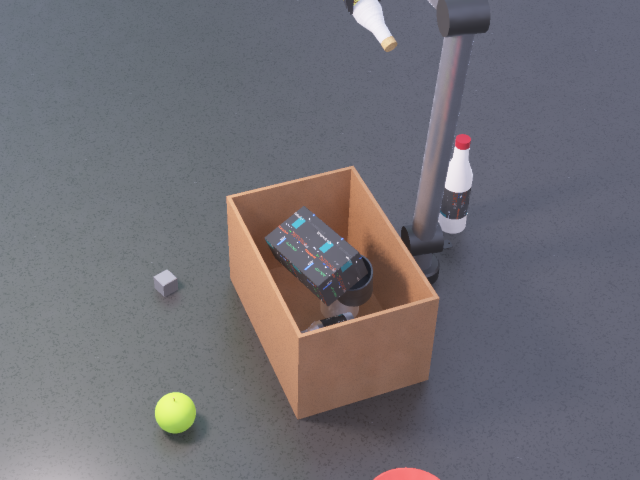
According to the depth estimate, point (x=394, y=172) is 2.51 m from the camera.
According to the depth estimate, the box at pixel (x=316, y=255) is 2.00 m from the camera.
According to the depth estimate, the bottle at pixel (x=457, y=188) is 2.29 m from the camera.
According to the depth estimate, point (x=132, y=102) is 2.68 m from the camera.
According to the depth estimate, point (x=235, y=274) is 2.20 m from the camera.
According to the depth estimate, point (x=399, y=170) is 2.52 m from the camera.
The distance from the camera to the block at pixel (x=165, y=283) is 2.20 m.
